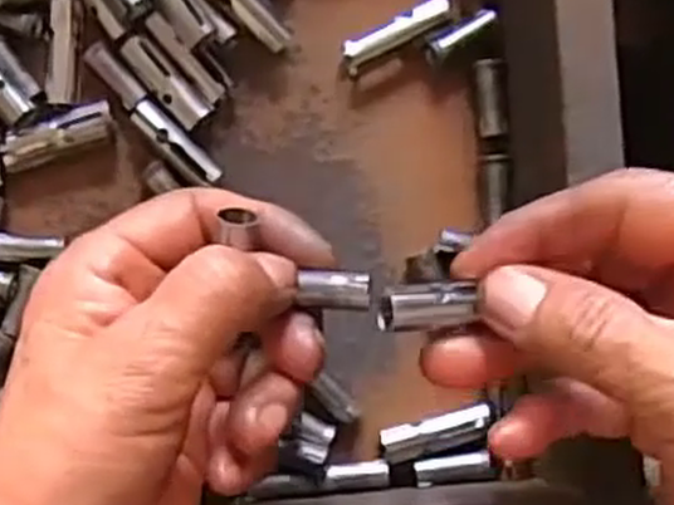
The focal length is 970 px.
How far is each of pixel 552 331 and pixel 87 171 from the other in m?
0.177

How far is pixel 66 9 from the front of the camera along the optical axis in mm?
330

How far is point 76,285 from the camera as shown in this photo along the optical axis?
24.0 centimetres

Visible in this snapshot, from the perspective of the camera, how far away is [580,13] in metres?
0.299

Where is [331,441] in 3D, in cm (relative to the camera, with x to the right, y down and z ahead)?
(-0.2, 6.4, 32.6)

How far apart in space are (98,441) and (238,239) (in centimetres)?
6.7

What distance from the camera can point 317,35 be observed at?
1.141 feet

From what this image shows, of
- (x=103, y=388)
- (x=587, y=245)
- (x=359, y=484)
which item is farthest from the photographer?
(x=359, y=484)

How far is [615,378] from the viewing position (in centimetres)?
22.3

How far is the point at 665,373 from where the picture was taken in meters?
0.215

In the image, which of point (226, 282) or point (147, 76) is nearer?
point (226, 282)

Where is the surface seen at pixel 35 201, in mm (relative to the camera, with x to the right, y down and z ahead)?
(-106, -18, 334)

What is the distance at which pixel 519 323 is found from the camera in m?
0.242

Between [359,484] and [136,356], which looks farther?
[359,484]

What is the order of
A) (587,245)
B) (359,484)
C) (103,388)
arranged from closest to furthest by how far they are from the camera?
(103,388) < (587,245) < (359,484)

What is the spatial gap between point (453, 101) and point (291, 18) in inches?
2.48

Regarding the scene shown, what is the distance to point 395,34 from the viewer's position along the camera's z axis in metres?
0.339

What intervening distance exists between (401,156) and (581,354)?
0.135 meters

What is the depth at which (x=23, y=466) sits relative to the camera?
0.210 m

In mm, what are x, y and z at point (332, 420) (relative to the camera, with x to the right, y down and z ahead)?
(-2, 56, 323)

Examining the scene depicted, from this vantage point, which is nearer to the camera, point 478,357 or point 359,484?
point 478,357

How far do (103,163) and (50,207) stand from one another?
0.024m

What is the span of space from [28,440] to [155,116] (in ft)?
0.475
